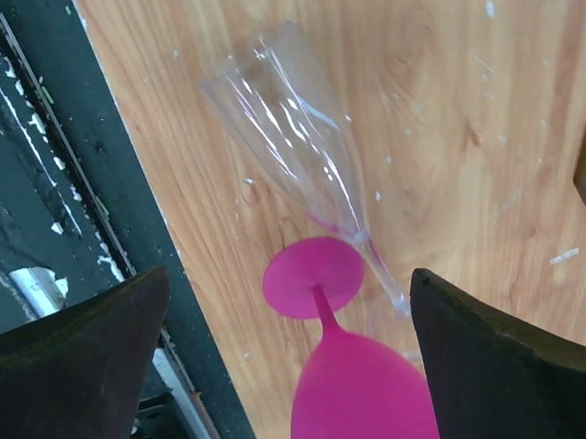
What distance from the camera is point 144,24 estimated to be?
0.686ft

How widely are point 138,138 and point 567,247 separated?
13.27 inches

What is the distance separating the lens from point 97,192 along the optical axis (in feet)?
0.84

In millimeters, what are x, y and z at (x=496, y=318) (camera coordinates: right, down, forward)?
(47, 23, 97)

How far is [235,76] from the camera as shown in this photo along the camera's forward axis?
229 mm

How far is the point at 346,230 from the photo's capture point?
0.29 m

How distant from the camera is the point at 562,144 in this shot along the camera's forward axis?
0.945ft

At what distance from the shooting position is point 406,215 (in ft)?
0.97

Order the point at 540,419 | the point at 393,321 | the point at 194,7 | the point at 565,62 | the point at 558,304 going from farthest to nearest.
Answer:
the point at 558,304 → the point at 393,321 → the point at 565,62 → the point at 194,7 → the point at 540,419

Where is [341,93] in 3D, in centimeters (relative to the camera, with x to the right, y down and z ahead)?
(2.8, -7.2, 24.3)

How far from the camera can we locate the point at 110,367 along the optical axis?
0.11 meters

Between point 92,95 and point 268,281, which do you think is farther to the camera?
point 268,281

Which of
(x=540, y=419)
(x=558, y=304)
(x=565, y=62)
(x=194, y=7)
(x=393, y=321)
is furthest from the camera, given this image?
(x=558, y=304)

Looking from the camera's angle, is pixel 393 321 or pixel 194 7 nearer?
pixel 194 7

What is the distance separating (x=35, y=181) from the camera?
24.0 centimetres

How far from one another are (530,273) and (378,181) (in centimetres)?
17.6

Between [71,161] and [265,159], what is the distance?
0.362ft

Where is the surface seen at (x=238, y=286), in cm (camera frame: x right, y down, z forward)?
(-3.8, 4.8, 30.3)

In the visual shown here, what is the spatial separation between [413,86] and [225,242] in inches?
6.00

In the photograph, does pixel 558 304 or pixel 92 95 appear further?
pixel 558 304

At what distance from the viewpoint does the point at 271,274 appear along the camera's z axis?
301mm

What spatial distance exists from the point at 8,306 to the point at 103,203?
0.10 m

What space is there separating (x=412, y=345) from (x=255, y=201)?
205 millimetres
